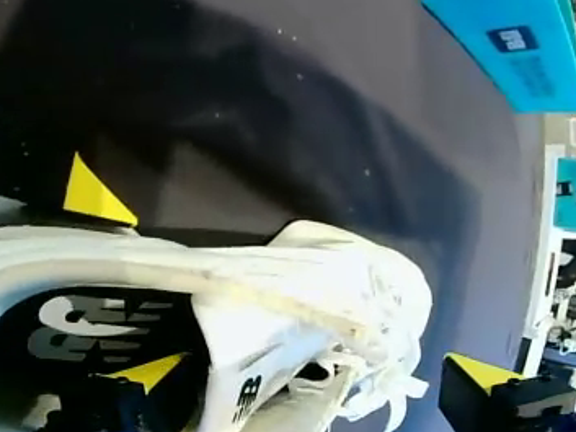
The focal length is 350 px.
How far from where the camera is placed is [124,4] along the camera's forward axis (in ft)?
0.45

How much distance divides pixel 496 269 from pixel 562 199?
0.95 meters

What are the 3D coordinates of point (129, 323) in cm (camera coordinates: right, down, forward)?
(-6.3, 4.1, 12.1)

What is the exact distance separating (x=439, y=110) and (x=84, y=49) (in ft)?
1.04

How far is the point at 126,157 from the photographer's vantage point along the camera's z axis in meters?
0.15

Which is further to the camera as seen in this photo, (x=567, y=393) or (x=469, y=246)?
(x=469, y=246)

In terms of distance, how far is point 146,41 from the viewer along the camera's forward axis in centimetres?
14.8

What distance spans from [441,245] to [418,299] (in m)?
0.15

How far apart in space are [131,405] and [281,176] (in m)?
0.16

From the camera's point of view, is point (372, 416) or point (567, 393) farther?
point (372, 416)

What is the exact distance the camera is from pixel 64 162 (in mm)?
103

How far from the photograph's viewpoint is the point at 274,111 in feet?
0.66

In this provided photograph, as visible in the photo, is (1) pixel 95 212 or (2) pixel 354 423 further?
(2) pixel 354 423

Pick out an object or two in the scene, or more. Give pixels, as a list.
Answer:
- shoe (265, 307)

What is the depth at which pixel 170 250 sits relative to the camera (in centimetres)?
9.7

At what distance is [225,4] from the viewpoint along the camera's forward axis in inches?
6.73

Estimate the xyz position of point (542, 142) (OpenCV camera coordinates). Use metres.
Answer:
(0.613, -0.191, 0.656)

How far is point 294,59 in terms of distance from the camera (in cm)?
20.4
